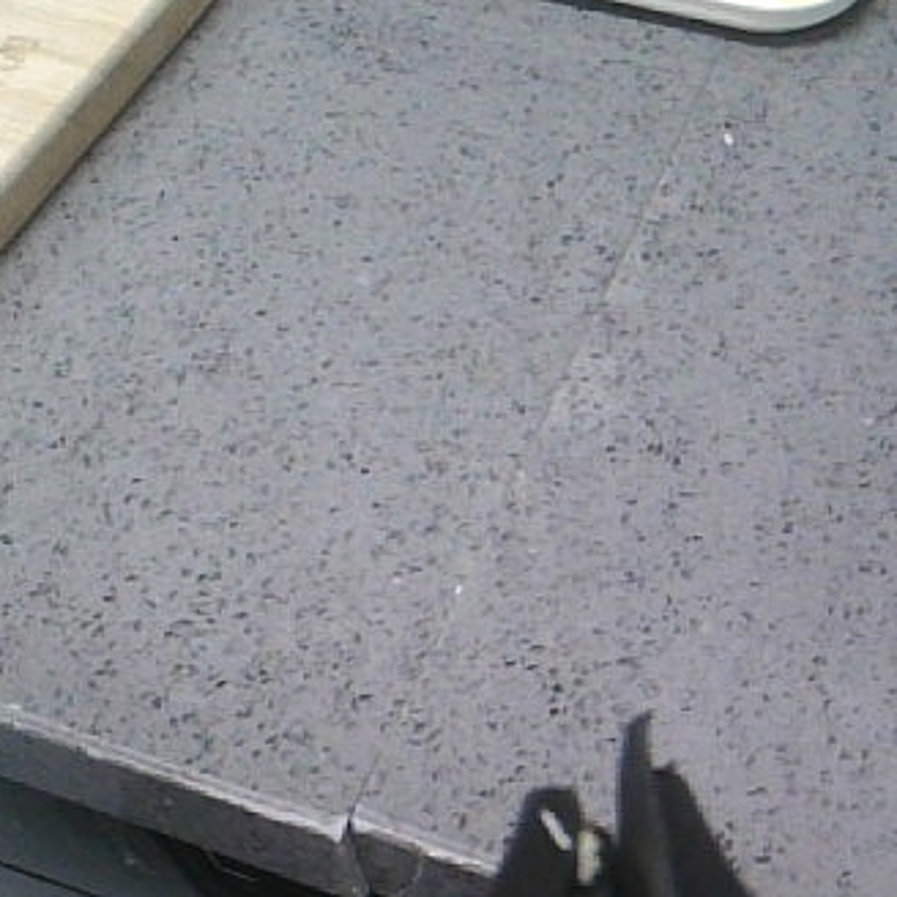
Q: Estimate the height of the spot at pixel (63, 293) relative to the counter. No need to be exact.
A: About 0 centimeters.
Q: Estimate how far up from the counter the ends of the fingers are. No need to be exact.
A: About 14 centimeters.
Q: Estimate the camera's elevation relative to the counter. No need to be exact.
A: About 26 centimeters.
